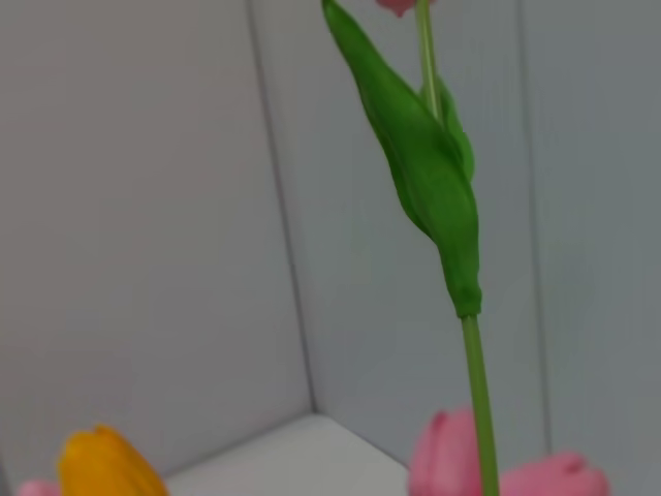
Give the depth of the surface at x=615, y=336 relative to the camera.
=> 0.495 m.
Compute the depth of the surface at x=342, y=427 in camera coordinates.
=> 0.887 m.
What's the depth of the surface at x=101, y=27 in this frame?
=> 0.699 m.
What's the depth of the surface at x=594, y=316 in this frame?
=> 0.506 m.
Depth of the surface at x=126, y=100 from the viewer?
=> 0.724 m.
